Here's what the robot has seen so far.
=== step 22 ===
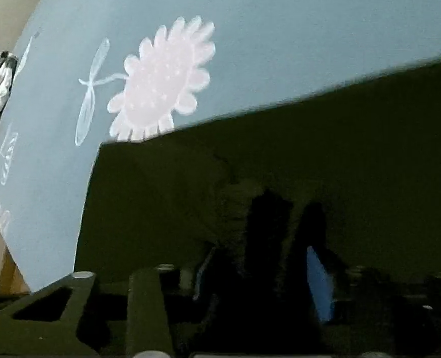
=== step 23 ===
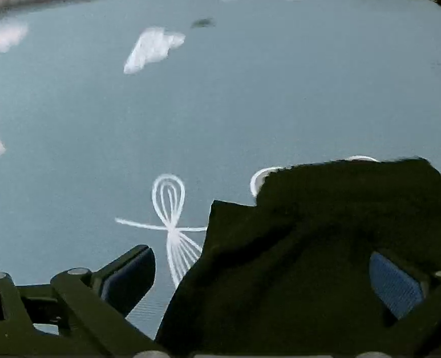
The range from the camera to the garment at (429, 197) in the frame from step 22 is 133 millimetres.
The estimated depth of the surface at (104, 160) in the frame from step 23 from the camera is 315 millimetres.
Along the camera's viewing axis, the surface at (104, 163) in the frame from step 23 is 313 millimetres out.
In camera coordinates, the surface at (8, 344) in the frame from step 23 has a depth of 58 millimetres.
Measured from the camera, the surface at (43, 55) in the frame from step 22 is 708 millimetres away.
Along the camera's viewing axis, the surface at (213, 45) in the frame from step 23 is 472 millimetres out.
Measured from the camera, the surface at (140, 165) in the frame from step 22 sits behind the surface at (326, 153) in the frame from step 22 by 64 millimetres.
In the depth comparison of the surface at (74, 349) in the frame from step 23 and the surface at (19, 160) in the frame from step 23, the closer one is the surface at (74, 349) in the frame from step 23.
